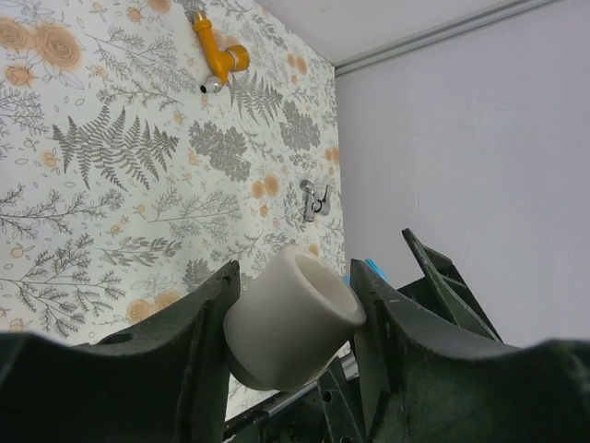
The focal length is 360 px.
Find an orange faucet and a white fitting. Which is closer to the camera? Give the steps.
Orange faucet: at (234, 59), depth ~ 55.7 cm
White fitting: at (288, 325), depth ~ 10.1 cm
Compare the depths: 10.1 < 55.7
Answer: white fitting
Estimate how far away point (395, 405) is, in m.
0.078
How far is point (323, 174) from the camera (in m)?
0.816
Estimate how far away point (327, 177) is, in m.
0.832
